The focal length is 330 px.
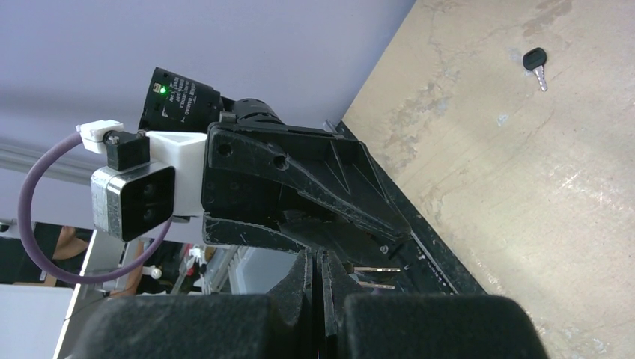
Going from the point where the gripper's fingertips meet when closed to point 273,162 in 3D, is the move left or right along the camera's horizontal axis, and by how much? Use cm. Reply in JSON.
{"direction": "left", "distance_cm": 2.7}

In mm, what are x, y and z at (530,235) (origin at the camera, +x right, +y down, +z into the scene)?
(246, 62, 383)

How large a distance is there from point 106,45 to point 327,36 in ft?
1.320

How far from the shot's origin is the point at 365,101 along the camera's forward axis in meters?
0.708

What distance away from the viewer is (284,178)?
0.192 metres

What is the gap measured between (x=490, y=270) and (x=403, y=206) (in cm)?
17.6

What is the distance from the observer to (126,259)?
3.400 feet

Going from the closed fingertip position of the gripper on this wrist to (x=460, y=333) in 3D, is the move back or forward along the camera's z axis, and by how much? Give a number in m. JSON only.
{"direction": "back", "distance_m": 0.116}

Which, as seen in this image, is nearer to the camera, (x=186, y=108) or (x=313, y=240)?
(x=313, y=240)

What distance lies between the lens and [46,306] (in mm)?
2020

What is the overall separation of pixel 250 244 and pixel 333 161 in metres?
0.078

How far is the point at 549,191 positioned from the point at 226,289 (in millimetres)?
1169

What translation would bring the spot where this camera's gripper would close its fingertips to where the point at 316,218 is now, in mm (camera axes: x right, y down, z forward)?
(-3, -2, 75)

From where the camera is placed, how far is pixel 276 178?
0.633 feet

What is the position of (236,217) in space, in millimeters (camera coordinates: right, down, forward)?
(-57, 22, 211)

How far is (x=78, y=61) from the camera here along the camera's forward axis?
0.553m

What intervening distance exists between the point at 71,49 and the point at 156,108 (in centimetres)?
45.4

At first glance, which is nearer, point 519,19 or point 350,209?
point 350,209

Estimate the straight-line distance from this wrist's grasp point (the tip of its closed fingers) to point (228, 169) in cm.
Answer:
8.0

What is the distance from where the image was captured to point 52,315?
2.019m

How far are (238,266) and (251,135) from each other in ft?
2.933

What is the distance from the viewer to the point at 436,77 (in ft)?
1.832

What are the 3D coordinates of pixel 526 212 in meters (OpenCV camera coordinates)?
(0.247, 0.035, 0.392)

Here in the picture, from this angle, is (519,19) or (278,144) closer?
(278,144)

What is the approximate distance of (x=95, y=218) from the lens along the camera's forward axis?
0.192 meters

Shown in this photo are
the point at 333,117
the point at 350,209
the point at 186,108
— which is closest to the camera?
the point at 350,209

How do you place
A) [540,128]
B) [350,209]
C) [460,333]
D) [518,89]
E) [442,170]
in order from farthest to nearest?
[442,170], [518,89], [540,128], [350,209], [460,333]
